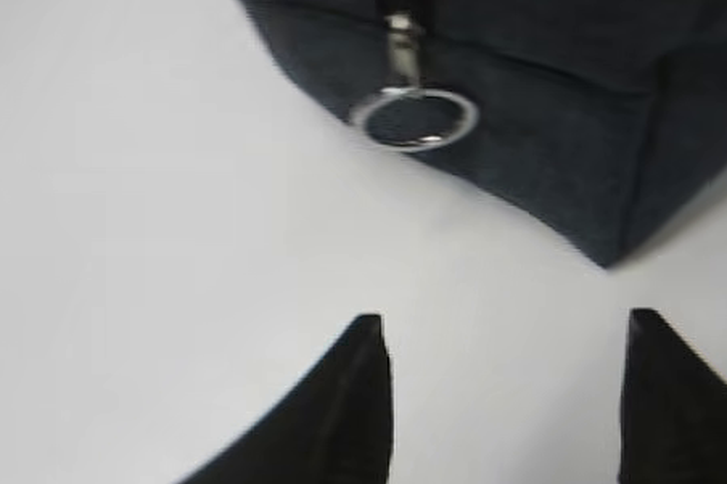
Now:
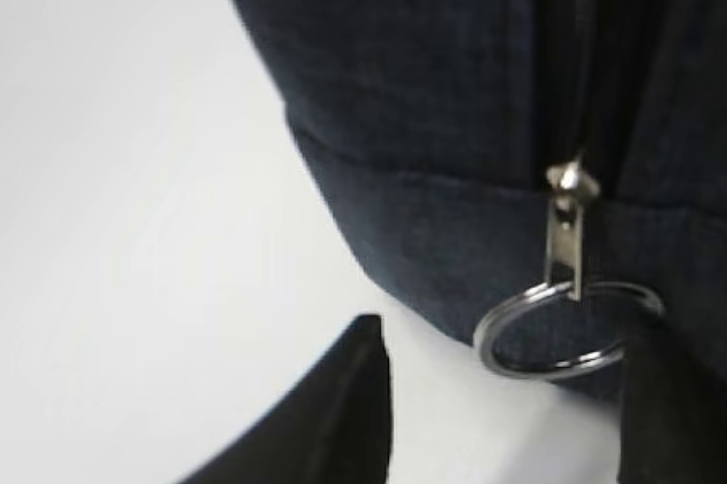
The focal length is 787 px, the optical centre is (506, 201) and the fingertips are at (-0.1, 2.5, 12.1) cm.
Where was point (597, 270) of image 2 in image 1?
[428, 81]
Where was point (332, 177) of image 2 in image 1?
[254, 9]
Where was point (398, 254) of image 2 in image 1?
[303, 64]
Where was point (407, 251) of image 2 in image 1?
[309, 62]
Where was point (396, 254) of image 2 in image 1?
[302, 64]
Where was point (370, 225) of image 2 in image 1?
[284, 44]
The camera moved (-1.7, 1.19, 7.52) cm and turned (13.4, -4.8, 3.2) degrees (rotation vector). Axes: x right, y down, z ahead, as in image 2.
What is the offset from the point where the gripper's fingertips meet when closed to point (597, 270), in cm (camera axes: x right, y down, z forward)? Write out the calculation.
Match in image 1: (428, 81)
Lens distortion: small
Corrected for the turn = (428, 81) rotated by (-13.4, 4.8, -3.2) degrees = (493, 269)
Parallax in x = 493 - 597 = -104 px
Pixels from centre = 493 - 506 = -13 px
Depth = (focal length * move right - pixels from centre * move ahead) / parallax = (787 * (-1.7) - (-13) * 7.52) / (-104) = (-1337.9 - (-97.76)) / (-104) = -1240.14 / (-104) = 11.9 cm
Right of the camera = (x - centre x) * depth / focal length = (597 - 506) * 11.9 / 787 = 1.4 cm
Down from the camera = (y - centre y) * depth / focal length = (270 - 201) * 11.9 / 787 = 1.0 cm
From the fingertips = (right, down, depth) - fingertips = (1.4, 1.0, 11.9) - (-0.1, 2.5, 12.1) = (1.5, -1.5, -0.2) cm
Between the fingers? maybe
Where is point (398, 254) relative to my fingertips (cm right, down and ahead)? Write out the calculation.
Match in image 1: (303, 64)
Lens distortion: too large to triangulate
Depth by eye ≈ 14.0 cm
Right of the camera = (x - centre x) * depth / focal length = (398 - 506) * 14.0 / 787 = -1.9 cm
Down from the camera = (y - centre y) * depth / focal length = (254 - 201) * 14.0 / 787 = 0.9 cm
From the fingertips = (right, down, depth) - fingertips = (-1.9, 0.9, 14.0) - (-0.1, 2.5, 12.1) = (-1.8, -1.6, 1.9) cm
Between the fingers? no
